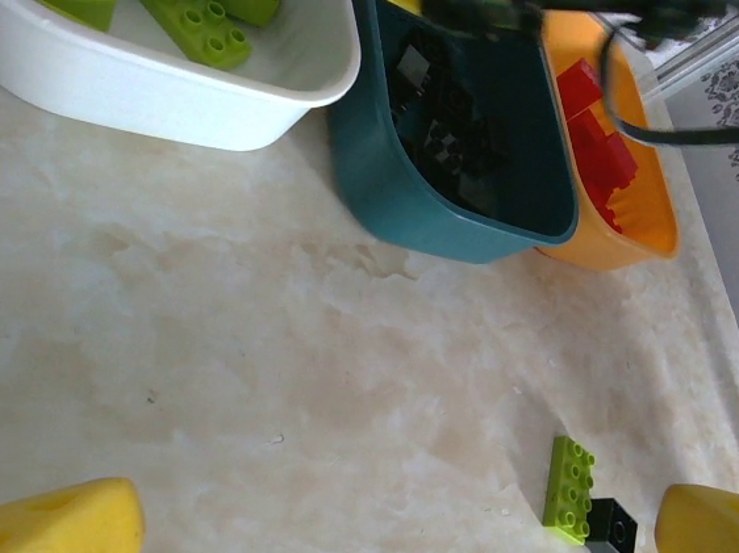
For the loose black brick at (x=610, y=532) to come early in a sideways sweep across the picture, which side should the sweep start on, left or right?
Right.
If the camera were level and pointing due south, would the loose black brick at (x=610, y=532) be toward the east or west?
West.
